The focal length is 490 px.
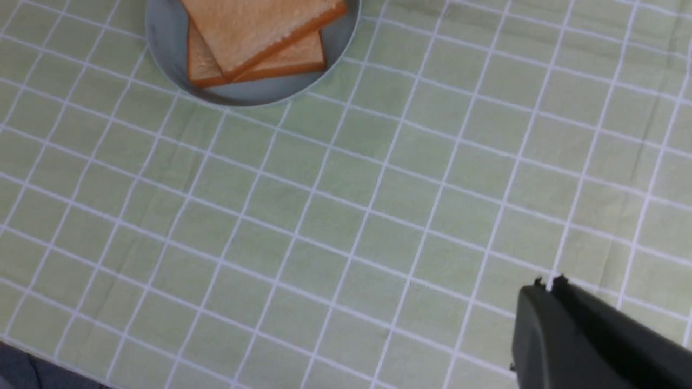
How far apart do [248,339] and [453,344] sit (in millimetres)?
155

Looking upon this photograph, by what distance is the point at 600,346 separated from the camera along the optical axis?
0.082 m

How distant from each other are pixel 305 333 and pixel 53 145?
0.281 metres

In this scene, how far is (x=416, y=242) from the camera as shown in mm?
379

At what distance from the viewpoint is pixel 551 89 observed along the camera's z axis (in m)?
0.395

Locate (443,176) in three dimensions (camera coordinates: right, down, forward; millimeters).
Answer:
(69, -21, 389)

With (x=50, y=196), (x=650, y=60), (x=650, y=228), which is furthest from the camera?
(x=50, y=196)

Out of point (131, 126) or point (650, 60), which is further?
point (131, 126)

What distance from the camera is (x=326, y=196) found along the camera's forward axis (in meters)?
0.397

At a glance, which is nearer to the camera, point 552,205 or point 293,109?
point 552,205

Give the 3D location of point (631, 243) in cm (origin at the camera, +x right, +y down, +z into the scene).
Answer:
(20.1, 3.0, 36.1)

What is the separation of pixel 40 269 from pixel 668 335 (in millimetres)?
488

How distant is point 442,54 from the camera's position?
412 mm

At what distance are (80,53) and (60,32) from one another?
3.4 centimetres

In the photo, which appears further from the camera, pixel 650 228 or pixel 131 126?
pixel 131 126

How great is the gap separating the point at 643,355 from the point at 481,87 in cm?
35.5

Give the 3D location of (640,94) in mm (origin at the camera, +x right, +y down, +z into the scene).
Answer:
(222, -86, 385)

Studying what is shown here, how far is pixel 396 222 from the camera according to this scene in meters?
0.385

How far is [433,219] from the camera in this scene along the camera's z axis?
1.253 ft

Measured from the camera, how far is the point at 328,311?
1.234 ft

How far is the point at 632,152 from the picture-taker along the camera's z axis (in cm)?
37.6

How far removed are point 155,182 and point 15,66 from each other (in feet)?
0.622

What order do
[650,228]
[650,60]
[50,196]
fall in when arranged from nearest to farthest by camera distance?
[650,228] < [650,60] < [50,196]
